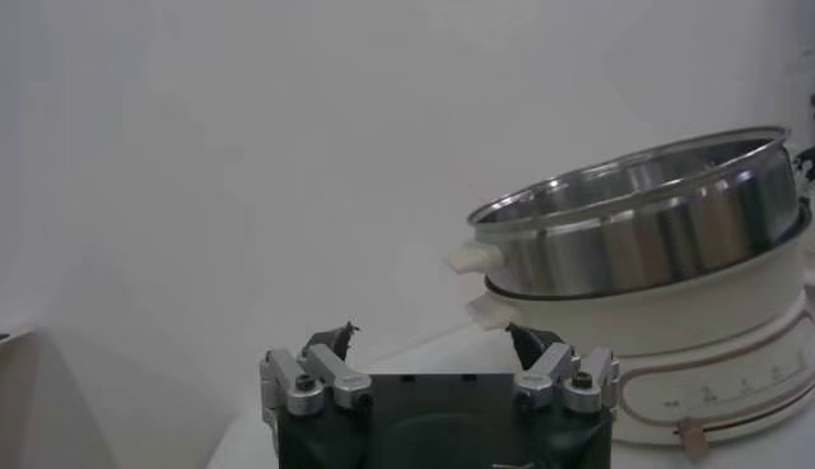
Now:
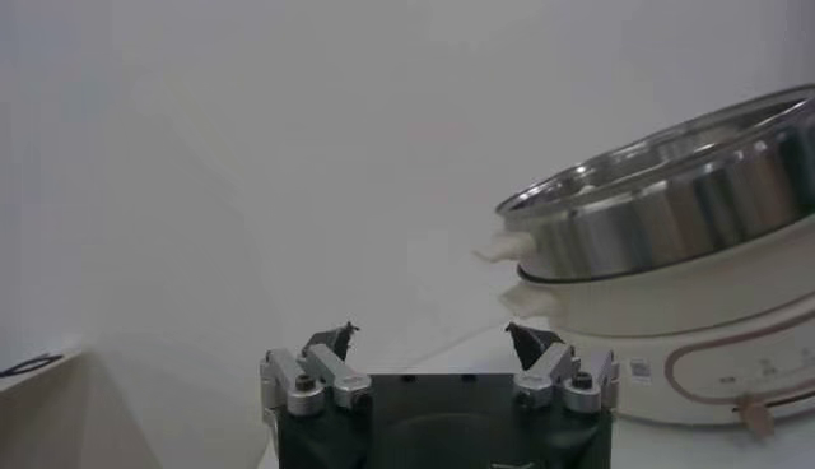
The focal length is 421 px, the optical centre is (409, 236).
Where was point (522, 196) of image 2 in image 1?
[495, 206]
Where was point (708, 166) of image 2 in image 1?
[674, 200]
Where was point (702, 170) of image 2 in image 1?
[667, 203]
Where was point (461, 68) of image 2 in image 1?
[446, 69]
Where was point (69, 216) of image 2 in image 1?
[22, 187]
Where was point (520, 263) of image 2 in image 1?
[487, 274]
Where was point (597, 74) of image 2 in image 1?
[579, 88]
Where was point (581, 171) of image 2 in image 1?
[554, 185]
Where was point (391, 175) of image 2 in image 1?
[368, 171]
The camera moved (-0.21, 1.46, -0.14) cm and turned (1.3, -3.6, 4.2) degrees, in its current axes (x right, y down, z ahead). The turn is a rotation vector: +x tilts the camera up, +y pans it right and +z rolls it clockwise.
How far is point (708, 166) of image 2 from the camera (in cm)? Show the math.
In image 1: (674, 200)
Lens distortion: small
Without the rotation = (674, 200) rotated by (-1.3, 3.6, -4.2) degrees = (709, 187)
Disparity in y = 187 - 166 = 21 px
Pixels from centre = 187 - 236 = -49 px
Depth = (focal length * move down - pixels from centre * move ahead) / disparity = (421 * 1.46 - (-49) * (-0.14)) / 21 = (614.66 - 6.86) / 21 = 607.8 / 21 = 28.9 cm
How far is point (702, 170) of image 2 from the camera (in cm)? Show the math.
In image 1: (667, 203)
Lens distortion: small
Without the rotation = (667, 203) rotated by (-1.3, 3.6, -4.2) degrees = (701, 191)
Disparity in y = 191 - 170 = 21 px
Pixels from centre = 191 - 236 = -45 px
Depth = (focal length * move down - pixels from centre * move ahead) / disparity = (421 * 1.46 - (-45) * (-0.14)) / 21 = (614.66 - 6.3) / 21 = 608.36 / 21 = 29.0 cm
